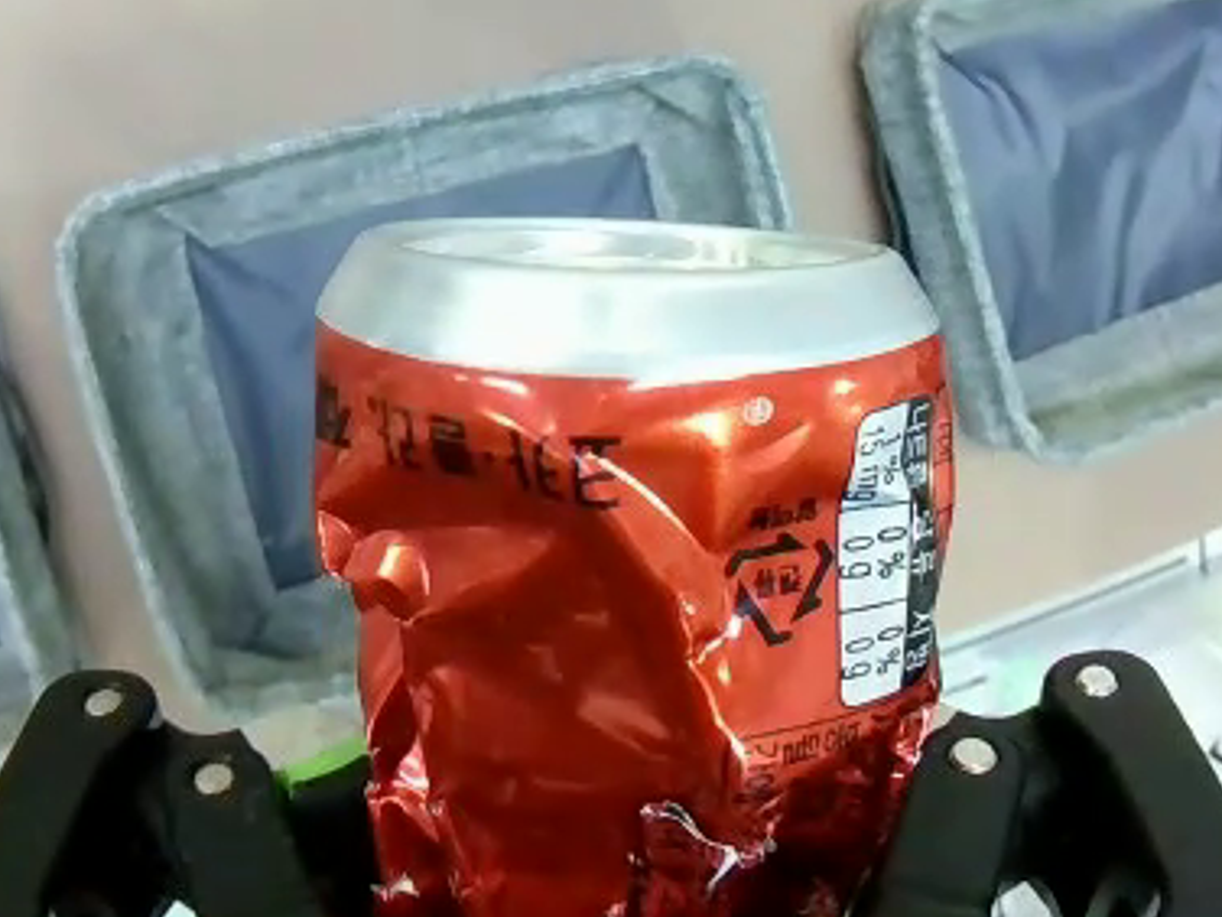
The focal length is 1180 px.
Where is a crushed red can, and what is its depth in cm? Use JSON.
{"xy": [635, 486], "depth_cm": 9.1}
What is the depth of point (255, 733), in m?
0.523
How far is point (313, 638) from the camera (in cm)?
51.5
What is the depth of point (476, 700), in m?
0.098
